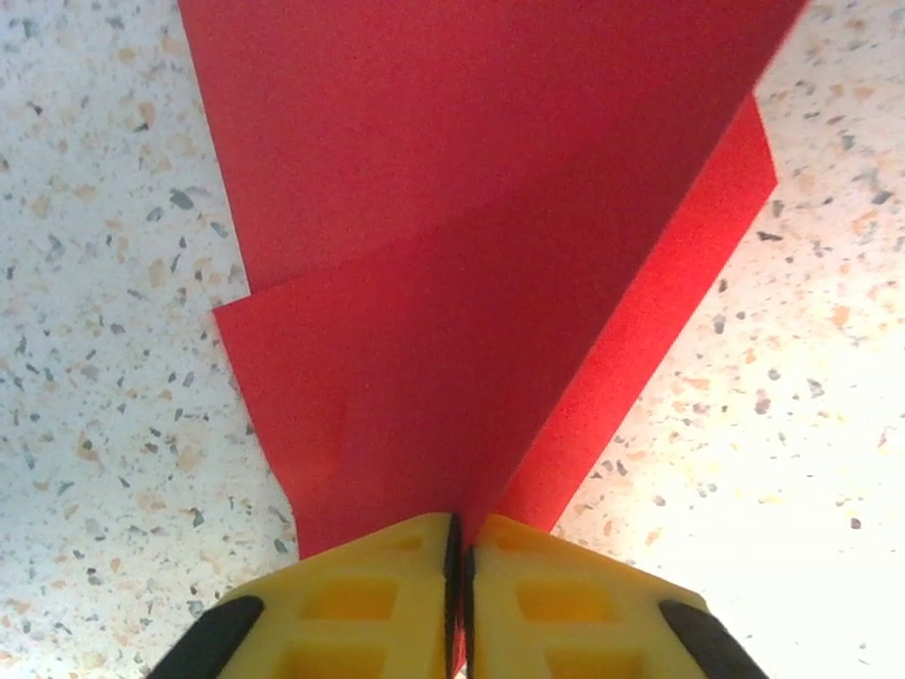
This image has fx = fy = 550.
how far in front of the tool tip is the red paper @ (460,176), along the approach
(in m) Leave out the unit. 0.038
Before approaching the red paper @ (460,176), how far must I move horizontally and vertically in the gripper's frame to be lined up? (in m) left by 0.001, then up by 0.053
